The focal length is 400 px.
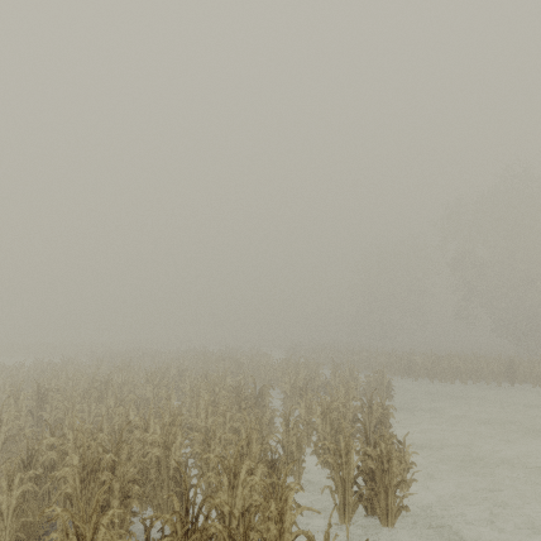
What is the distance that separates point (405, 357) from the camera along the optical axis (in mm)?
30129

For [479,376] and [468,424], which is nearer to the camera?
[468,424]

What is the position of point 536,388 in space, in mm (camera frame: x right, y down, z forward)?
(15974, 7247, 25344)

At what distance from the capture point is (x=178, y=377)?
2048 centimetres

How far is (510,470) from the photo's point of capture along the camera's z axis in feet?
37.8

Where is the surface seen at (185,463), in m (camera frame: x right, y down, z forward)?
(-1.77, 3.99, 8.20)

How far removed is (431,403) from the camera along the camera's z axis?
807 inches

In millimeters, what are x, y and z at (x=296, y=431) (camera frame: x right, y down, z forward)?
(608, 4021, 10017)

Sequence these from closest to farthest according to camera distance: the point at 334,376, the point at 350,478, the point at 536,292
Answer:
1. the point at 350,478
2. the point at 334,376
3. the point at 536,292

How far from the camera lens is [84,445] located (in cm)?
634

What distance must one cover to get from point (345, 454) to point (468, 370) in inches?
858

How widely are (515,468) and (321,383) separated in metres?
10.9

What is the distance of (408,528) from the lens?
8080mm

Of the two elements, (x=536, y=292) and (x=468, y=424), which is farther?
(x=536, y=292)

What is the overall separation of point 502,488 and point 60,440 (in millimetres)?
10307

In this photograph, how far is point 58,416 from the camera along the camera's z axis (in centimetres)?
1135

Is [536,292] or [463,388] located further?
[536,292]

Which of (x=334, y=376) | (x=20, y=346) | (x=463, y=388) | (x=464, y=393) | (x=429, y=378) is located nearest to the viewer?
(x=334, y=376)

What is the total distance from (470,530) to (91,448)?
24.2 feet

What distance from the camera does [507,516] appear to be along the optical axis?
879cm

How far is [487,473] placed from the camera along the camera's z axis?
11.3 m

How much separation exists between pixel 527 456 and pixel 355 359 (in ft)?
68.2
